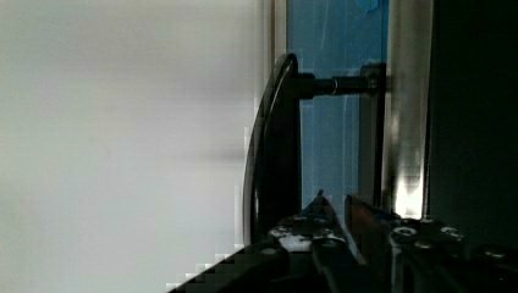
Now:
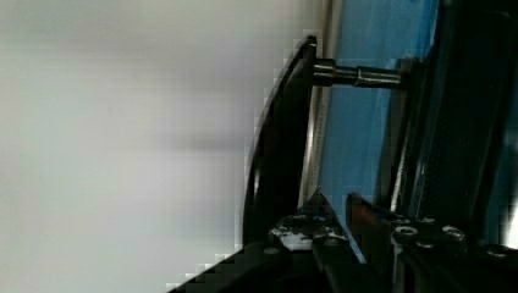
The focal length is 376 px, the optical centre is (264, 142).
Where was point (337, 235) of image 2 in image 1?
on the gripper
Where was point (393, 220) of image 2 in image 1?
on the gripper
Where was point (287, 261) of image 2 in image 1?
on the gripper
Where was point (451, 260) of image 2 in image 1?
on the gripper
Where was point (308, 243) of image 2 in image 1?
on the gripper
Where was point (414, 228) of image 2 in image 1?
on the gripper
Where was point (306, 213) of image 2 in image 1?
on the gripper
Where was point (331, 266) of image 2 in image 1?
on the gripper
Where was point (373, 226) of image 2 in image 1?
on the gripper
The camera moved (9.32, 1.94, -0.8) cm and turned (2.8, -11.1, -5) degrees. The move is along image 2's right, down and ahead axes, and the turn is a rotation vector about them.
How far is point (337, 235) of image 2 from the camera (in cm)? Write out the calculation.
In image 1: it moves with the camera, so can't triangulate
Depth by eye ≈ 12.2 cm
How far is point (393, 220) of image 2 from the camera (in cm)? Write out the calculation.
In image 1: it moves with the camera, so can't triangulate
Depth by eye ≈ 13.6 cm
